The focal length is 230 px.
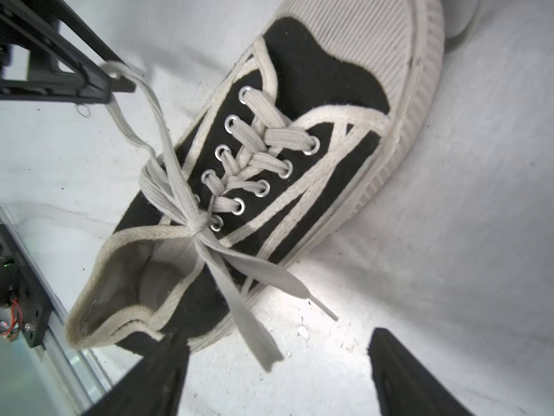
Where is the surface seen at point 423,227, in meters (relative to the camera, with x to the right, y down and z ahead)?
(0.077, 0.010, 0.120)

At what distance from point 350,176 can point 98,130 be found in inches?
11.21

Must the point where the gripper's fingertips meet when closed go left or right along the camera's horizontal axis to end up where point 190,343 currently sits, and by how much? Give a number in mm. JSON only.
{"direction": "left", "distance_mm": 47}

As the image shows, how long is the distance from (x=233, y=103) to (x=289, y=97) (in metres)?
0.028

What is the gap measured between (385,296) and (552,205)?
81 millimetres

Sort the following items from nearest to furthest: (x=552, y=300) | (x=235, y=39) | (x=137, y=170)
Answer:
(x=552, y=300) < (x=235, y=39) < (x=137, y=170)

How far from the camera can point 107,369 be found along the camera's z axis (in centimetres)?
24.7

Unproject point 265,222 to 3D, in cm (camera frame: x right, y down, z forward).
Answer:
(-0.6, 0.6, 11.2)

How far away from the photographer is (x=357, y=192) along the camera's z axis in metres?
0.108

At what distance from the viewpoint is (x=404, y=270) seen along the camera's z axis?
0.407 feet

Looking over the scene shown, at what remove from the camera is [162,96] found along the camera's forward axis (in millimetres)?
210

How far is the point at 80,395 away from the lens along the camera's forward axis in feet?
0.887

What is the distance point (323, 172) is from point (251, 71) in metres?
0.060

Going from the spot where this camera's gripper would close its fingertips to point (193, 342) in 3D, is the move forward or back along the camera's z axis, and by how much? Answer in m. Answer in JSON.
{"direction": "forward", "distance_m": 0.027}

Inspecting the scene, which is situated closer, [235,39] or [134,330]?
[134,330]

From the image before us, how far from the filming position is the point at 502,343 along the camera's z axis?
106mm

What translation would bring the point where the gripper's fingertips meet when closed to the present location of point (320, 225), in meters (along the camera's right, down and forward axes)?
(0.019, -0.043, 0.014)

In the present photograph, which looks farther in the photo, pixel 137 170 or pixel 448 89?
pixel 137 170

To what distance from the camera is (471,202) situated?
111mm

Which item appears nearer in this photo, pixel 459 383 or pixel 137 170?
pixel 459 383

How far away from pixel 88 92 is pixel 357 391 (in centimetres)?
23.9

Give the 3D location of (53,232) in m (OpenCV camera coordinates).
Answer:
(-0.288, 0.029, 0.303)

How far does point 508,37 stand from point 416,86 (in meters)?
0.058

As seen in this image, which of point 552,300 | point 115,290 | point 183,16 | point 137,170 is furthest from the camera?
point 137,170

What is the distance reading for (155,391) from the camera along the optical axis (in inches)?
2.82

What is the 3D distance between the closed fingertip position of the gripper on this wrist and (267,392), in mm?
93

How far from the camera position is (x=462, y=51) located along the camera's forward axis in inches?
4.47
